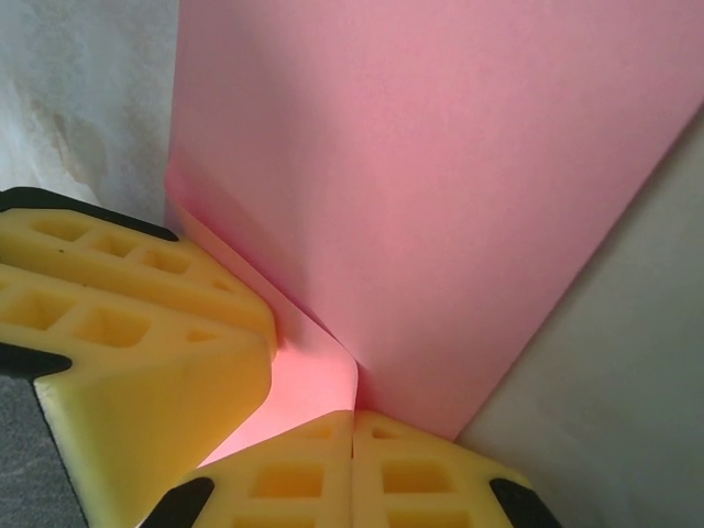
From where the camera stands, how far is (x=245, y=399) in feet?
0.290

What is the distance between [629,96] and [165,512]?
3.01 inches

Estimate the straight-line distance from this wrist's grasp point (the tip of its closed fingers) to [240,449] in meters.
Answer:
0.052

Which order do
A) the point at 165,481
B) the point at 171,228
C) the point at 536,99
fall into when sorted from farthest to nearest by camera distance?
the point at 171,228 → the point at 165,481 → the point at 536,99

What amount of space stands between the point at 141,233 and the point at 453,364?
77 millimetres

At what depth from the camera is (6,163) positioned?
198mm

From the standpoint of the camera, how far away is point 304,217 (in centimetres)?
8.6

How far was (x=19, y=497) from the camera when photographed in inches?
2.45

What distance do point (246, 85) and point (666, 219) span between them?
0.248 ft

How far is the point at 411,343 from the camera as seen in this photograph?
3.06 inches

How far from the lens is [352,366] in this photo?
0.290 ft

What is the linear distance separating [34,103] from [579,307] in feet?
0.626

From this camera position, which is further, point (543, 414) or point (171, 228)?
point (171, 228)

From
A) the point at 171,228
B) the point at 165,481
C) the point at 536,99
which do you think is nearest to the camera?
the point at 536,99

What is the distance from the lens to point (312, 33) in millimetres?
74

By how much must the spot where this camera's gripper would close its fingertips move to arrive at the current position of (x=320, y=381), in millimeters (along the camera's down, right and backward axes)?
(-10, -8, -3)

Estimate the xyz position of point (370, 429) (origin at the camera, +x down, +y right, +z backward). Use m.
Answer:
(0.030, 0.003, -0.081)

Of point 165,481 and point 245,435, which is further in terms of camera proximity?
point 245,435

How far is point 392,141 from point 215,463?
59 millimetres

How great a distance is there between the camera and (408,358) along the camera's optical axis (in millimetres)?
79

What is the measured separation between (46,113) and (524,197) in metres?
0.170

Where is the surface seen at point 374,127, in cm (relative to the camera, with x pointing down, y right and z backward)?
(-2.3, 0.4, -7.1)

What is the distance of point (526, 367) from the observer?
6.5 cm

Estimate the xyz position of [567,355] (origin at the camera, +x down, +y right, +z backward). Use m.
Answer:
(0.012, 0.030, -0.061)

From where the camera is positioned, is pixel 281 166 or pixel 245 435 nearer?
pixel 281 166

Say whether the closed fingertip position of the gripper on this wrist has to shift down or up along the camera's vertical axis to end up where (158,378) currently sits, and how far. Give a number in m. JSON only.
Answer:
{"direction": "up", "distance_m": 0.017}

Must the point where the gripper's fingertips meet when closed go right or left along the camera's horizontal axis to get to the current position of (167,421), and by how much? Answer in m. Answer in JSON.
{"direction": "left", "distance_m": 0.032}
